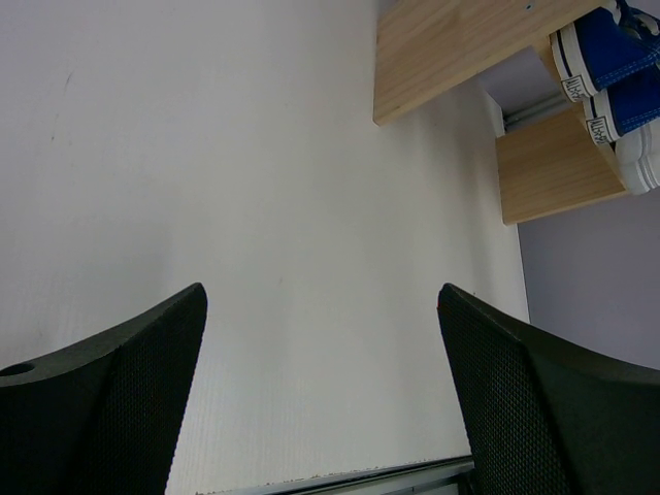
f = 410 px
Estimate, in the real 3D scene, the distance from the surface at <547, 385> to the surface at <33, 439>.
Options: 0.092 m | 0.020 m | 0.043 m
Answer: 0.092 m
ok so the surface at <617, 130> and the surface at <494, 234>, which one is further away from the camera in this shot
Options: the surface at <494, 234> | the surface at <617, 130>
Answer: the surface at <494, 234>
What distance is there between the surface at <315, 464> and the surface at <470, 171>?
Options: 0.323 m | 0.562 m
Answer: 0.562 m
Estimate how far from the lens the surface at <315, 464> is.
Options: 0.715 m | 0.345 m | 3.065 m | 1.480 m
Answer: 0.345 m
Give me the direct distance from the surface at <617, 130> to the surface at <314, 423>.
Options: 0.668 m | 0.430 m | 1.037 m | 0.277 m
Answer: 0.430 m
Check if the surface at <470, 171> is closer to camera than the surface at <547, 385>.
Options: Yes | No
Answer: No
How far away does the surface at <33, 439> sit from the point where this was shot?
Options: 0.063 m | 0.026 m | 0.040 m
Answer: 0.063 m
